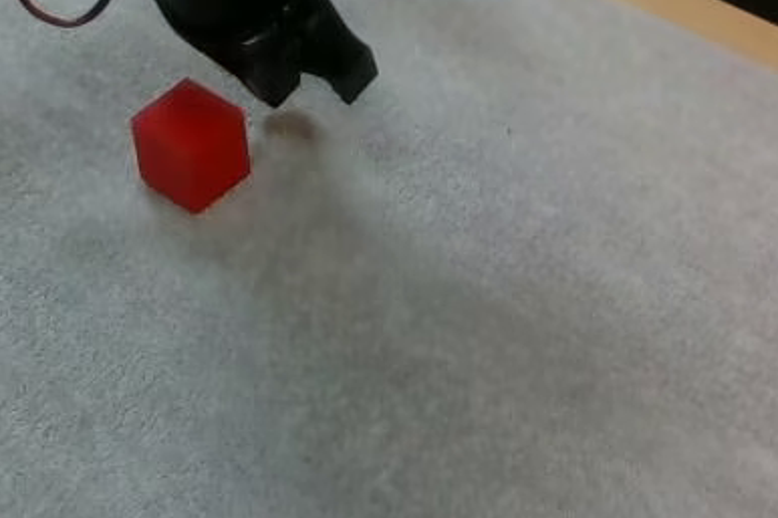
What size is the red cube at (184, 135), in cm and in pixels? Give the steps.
Real span ≈ 5.3 cm
Endpoints: (157, 99), (226, 190)
Span in the image = √((226 - 157)² + (190 - 99)²) = 114 px
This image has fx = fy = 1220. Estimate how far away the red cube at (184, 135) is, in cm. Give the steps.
Distance = focal length × real span / span in the image = 1220 × 5.3 / 114 = 56.7 cm
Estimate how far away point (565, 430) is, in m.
0.50
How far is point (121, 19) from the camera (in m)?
0.69
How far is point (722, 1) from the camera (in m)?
0.66
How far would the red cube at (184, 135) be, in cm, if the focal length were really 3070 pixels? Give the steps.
Distance = focal length × real span / span in the image = 3070 × 5.3 / 114 = 142.7 cm
